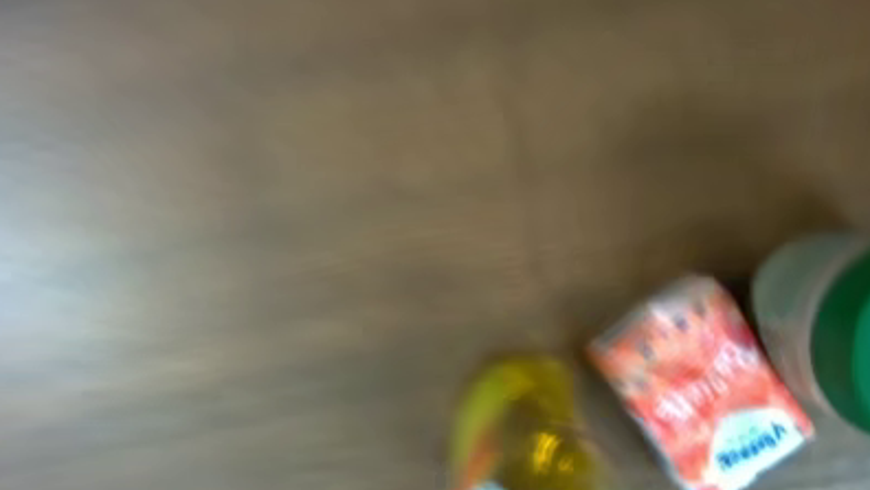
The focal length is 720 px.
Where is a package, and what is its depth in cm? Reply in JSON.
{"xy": [682, 361], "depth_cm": 26.0}
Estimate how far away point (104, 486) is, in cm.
28.2
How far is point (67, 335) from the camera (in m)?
0.275
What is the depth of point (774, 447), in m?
0.264
